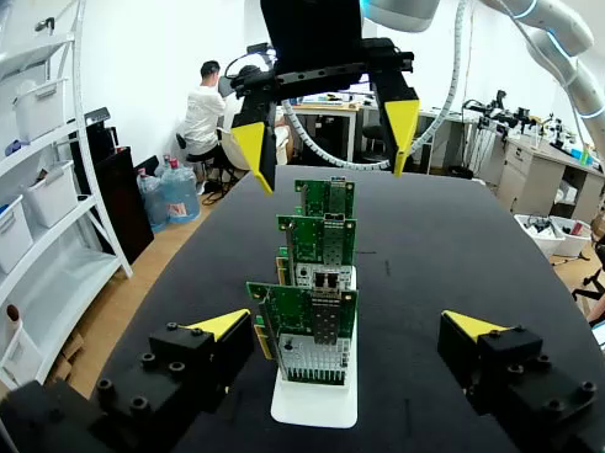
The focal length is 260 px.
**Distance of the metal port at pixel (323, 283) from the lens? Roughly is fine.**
Around 5 in.

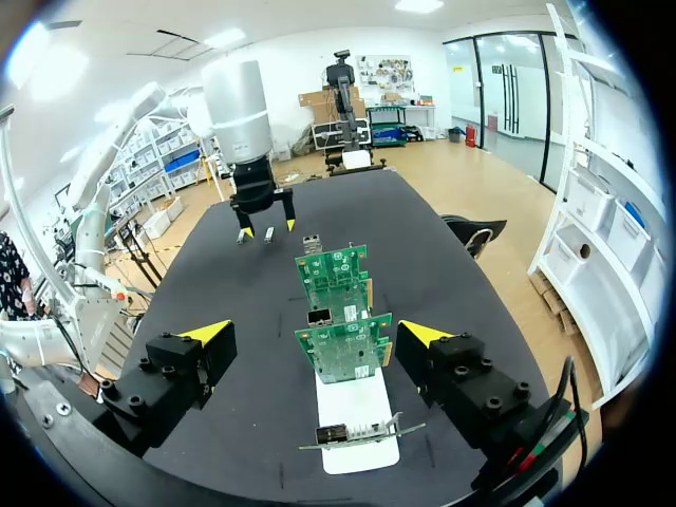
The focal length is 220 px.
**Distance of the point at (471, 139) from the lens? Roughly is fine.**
Around 119 in.

